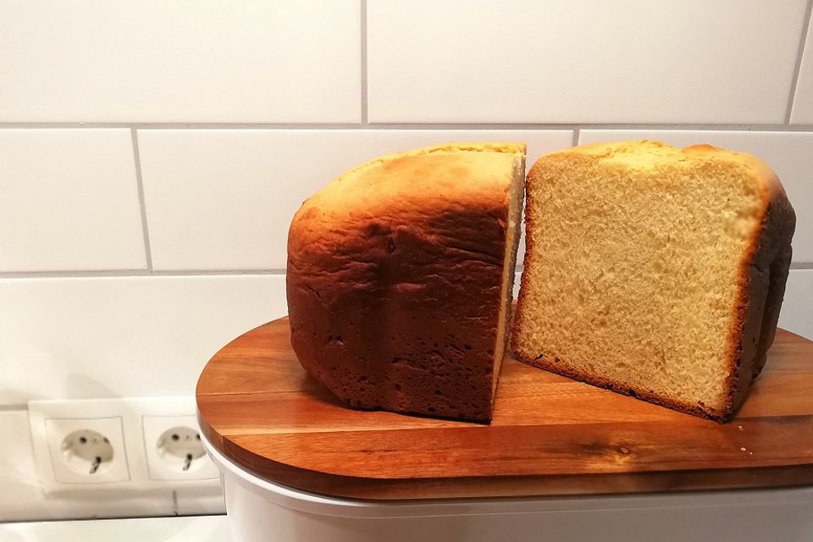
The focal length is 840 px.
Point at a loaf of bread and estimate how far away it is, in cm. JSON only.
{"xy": [654, 271], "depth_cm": 49.4}
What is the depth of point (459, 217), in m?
0.447
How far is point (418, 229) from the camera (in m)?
0.451
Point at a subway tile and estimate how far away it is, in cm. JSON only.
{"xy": [260, 184], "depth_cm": 58.3}
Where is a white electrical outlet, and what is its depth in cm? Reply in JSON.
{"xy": [119, 445], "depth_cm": 62.4}
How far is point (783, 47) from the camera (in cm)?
58.2
